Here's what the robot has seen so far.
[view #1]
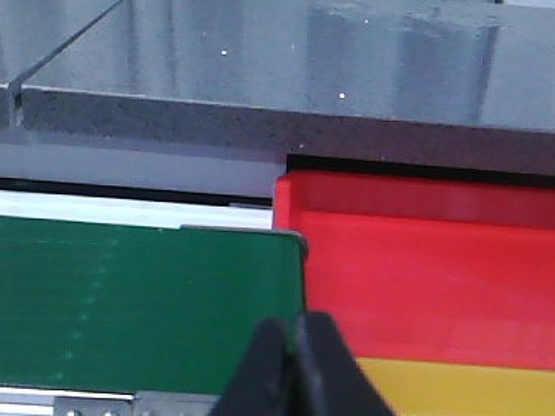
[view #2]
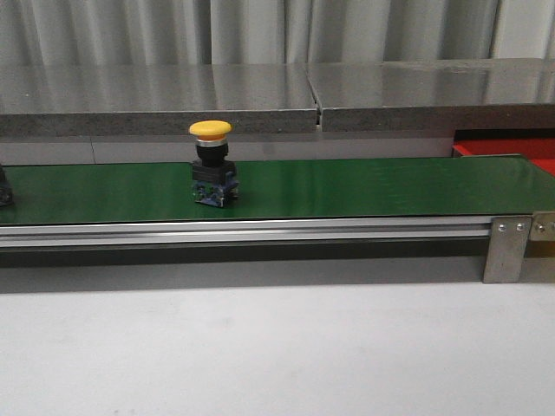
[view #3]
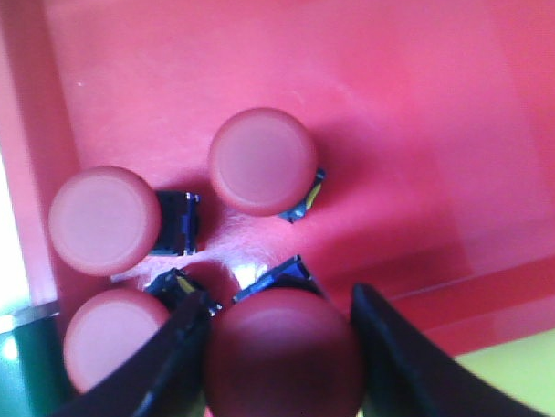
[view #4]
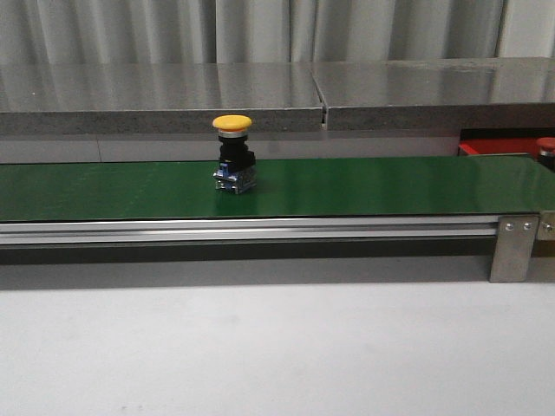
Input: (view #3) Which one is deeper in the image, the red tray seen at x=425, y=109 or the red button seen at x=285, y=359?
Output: The red tray.
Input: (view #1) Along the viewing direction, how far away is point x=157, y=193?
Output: It's 657 millimetres away.
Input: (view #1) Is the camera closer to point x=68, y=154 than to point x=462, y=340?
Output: No.
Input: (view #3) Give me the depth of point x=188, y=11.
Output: It's about 240 millimetres away.
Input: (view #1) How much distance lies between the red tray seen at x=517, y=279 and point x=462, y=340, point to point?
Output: Close to 100 millimetres.
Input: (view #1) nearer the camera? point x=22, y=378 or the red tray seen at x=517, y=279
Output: I'd say point x=22, y=378.
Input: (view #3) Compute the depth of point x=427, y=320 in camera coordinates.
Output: About 200 millimetres.
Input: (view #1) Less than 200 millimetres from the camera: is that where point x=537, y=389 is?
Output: No.
